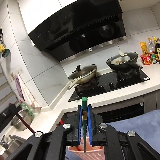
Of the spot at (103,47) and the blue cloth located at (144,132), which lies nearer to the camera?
the blue cloth located at (144,132)
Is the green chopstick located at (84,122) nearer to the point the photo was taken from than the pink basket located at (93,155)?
yes
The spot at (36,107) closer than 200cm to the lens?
yes
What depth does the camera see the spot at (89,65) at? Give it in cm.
96.8cm
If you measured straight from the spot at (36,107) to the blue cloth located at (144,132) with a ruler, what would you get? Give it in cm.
92.0cm
